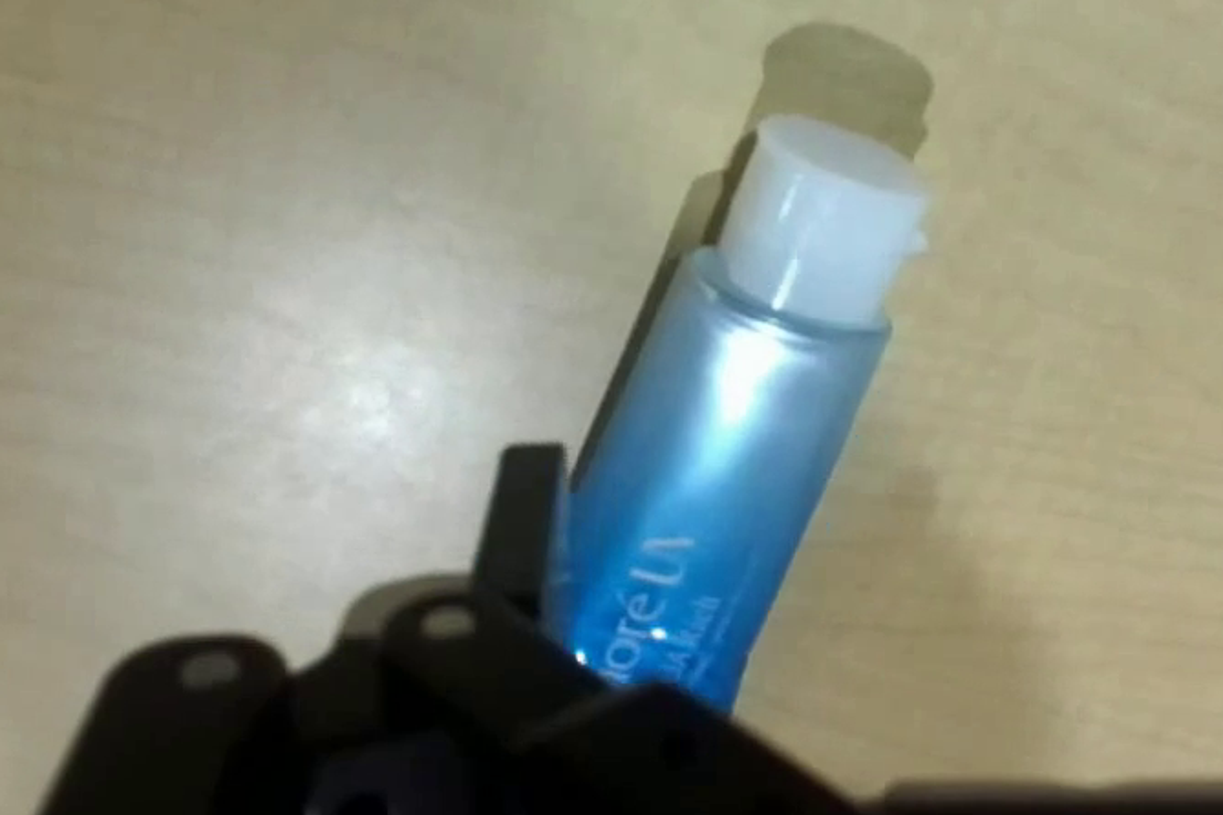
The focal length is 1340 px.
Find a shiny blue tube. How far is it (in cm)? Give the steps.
Location: (732, 413)
Edges: (601, 437), (804, 524)
Size in the image = sqrt((804 - 601)**2 + (524 - 437)**2) = 221 px
True size ~ 4.1 cm
Distance from the camera = focal length * true size / size in the image = 1340 * 4.1 / 221 = 24.9 cm
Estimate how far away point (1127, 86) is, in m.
0.242
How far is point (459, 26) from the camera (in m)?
0.224
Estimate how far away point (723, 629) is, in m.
0.263
